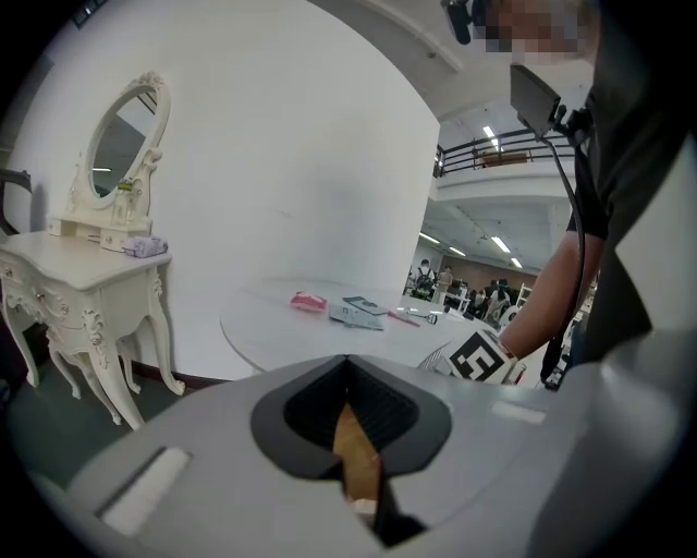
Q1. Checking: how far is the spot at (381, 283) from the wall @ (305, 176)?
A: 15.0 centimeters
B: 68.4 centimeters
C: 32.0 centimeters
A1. B

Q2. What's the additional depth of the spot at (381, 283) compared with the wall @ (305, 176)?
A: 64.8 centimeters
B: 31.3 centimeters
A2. B

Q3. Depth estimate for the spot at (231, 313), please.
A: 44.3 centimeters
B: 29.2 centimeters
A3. B

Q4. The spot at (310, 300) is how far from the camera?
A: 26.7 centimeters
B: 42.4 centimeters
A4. B

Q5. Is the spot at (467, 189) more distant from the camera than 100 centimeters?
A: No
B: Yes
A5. B

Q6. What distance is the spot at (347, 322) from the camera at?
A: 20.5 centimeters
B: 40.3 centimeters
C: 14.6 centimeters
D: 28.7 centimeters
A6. B

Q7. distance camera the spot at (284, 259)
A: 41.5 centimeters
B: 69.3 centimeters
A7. B

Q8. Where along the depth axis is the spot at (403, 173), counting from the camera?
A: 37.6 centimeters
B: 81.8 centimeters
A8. B

